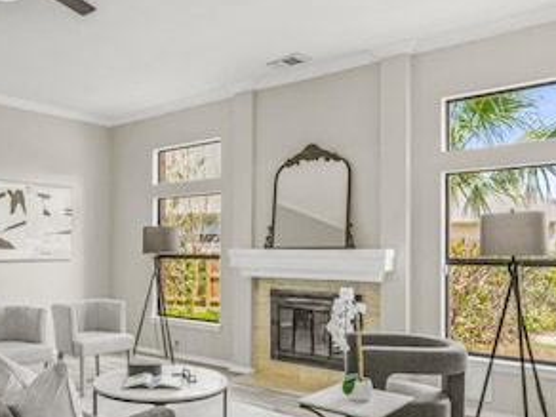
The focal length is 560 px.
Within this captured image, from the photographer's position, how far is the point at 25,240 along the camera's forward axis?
583 cm

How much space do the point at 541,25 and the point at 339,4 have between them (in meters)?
1.47

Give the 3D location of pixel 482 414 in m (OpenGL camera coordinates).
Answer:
(1.51, -1.57, -4.42)

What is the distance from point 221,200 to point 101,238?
1.85 m

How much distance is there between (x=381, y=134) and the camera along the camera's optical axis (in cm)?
491

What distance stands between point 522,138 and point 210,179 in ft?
9.91

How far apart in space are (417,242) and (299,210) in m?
1.14

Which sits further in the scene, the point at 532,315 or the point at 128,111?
the point at 128,111

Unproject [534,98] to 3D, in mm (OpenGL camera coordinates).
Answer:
(1815, 787, -4470)

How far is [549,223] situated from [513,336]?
2.84 ft

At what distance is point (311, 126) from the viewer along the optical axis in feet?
17.7

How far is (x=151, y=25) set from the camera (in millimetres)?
4181

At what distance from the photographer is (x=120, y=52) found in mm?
4683

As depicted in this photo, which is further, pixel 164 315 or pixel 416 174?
pixel 164 315

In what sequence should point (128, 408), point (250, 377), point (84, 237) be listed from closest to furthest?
point (128, 408)
point (250, 377)
point (84, 237)

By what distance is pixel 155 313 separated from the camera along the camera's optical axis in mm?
6422

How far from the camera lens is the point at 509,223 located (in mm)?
3848

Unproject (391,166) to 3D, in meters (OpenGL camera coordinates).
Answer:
(0.89, 0.33, -4.83)

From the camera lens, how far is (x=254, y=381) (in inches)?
203

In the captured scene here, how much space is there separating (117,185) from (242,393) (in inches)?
132

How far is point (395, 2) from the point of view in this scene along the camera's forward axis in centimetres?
406

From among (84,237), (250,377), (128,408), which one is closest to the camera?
(128,408)

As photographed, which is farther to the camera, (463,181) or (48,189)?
(48,189)
